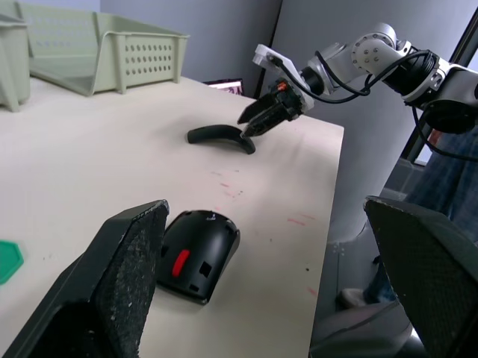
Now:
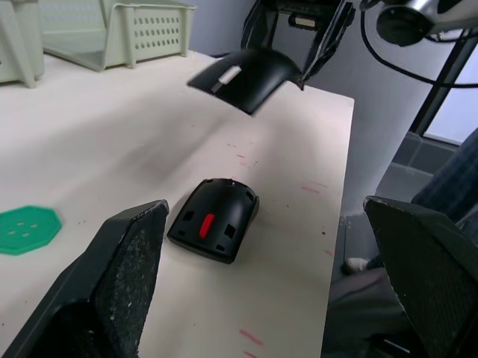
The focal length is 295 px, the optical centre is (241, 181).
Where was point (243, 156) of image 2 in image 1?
[228, 185]
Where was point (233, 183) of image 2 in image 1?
[213, 215]
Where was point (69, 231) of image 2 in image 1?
[30, 268]
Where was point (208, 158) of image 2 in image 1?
[190, 187]
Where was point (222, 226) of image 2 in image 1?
[197, 263]
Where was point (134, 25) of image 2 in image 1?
[126, 52]
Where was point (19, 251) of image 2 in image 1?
out of view
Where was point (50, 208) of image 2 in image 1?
[12, 242]
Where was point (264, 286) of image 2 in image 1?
[240, 330]
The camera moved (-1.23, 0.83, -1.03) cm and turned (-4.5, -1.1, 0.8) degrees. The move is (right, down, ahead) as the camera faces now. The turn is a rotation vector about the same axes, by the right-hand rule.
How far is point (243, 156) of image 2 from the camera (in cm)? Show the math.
In image 1: (228, 185)
Lens distortion: small
With the camera's turn undone = (228, 185) rotated by (4.5, 1.1, -0.8) degrees = (234, 162)
Shift in x = 234 − 243 = -9 px, too small to triangulate
Depth by eye ≈ 37.1 cm
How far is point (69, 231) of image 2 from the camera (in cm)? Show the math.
In image 1: (30, 268)
Lens distortion: small
With the camera's turn undone = (30, 268) rotated by (4.5, 1.1, -0.8) degrees = (44, 245)
Shift in x = 44 − 69 = -25 px
Pixels from centre = 44 − 241 = -197 px
Depth = (focal length × move right − pixels from centre × move ahead) / shift = (295 × (-1.23) − (-197) × (-1.03)) / (-25) = (-362.85 − 202.91) / (-25) = -565.76 / (-25) = 22.6 cm
